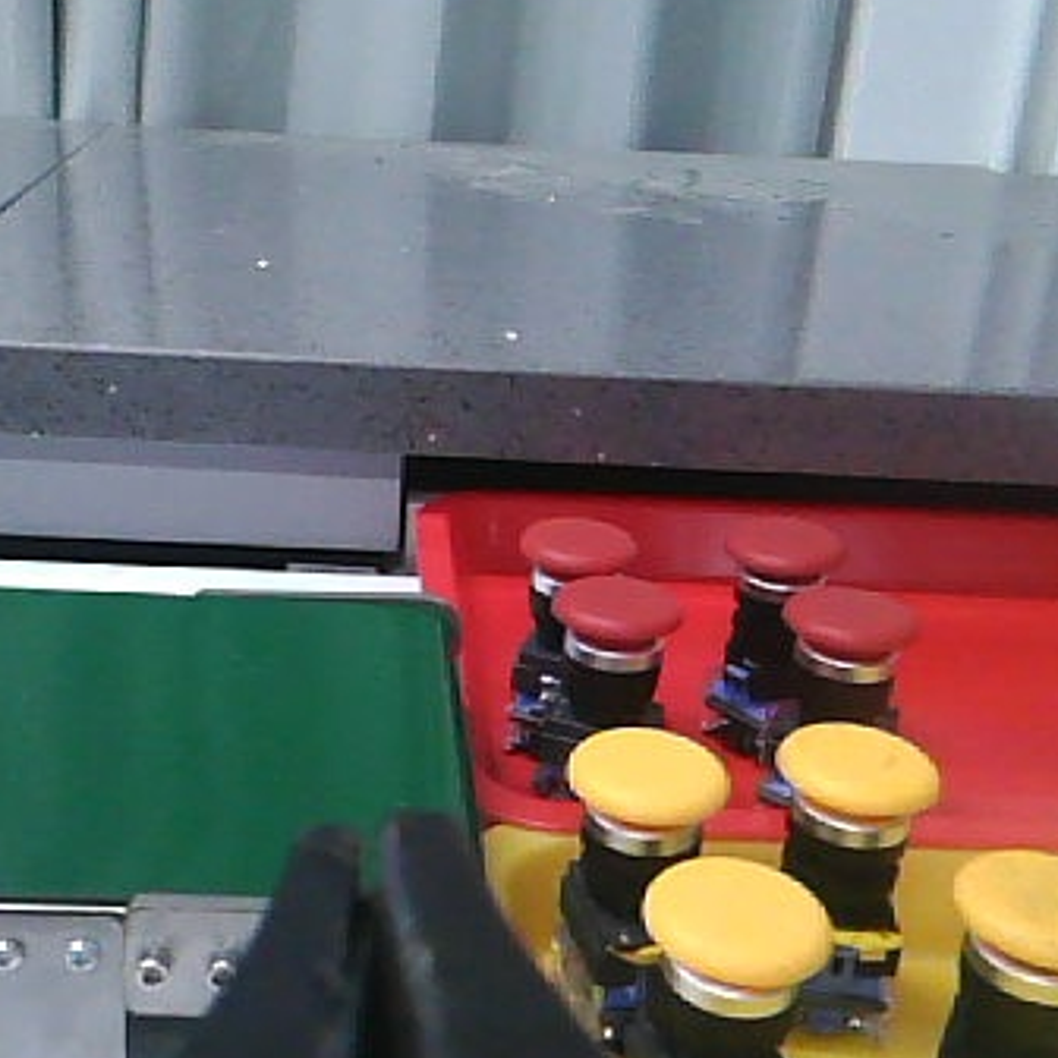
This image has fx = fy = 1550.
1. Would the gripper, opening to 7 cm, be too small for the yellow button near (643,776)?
No.
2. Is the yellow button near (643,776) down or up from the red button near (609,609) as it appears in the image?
down
